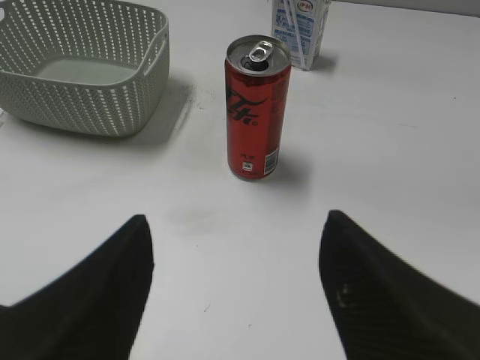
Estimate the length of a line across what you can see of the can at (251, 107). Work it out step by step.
True size ≈ 5.1 cm
Edges: (226, 107), (285, 107)
Size in the image = 285 - 226 = 59 px
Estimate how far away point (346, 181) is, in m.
0.394
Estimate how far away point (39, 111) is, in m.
0.391
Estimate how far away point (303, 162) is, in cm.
41.0
